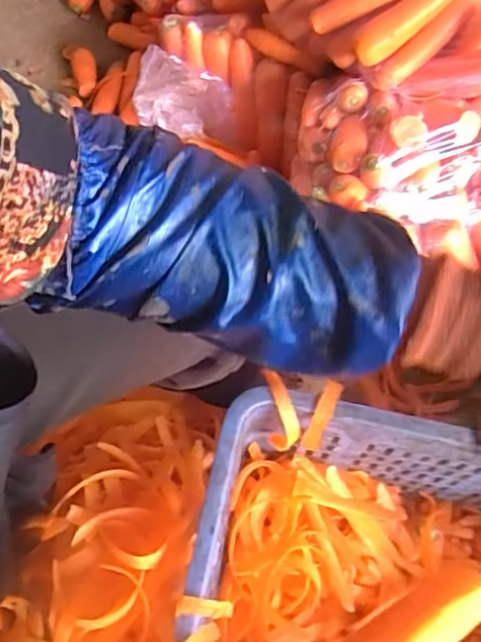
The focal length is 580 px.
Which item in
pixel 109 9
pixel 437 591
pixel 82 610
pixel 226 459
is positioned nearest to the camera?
pixel 437 591

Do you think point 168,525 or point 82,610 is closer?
point 82,610

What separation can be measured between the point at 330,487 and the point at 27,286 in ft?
1.543

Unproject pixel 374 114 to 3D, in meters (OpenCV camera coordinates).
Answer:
(0.166, -0.255, 0.696)

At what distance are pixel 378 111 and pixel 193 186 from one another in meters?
0.479

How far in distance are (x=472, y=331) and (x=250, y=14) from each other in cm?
70.7

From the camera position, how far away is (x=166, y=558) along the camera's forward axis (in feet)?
1.694

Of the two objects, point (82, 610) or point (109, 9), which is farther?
point (109, 9)

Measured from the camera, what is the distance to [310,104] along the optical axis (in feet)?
2.380

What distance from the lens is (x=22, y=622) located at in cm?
44.2

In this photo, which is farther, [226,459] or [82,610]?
[226,459]

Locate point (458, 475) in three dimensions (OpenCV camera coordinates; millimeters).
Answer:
(222, 155, 615)

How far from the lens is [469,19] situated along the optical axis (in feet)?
2.014

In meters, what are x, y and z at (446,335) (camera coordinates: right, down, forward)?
(0.105, 0.007, 0.299)

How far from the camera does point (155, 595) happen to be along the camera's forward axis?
0.495 m

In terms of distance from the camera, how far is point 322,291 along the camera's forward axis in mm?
302

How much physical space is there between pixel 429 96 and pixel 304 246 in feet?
1.630

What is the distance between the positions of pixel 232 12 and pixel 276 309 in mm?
722

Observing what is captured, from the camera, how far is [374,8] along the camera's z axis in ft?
2.137

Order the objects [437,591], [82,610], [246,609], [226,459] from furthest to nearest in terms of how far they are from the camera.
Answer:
[246,609] > [226,459] > [82,610] > [437,591]

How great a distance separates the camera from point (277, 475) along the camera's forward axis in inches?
25.34

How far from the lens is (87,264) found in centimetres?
29.2

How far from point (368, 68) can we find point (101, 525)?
0.570m
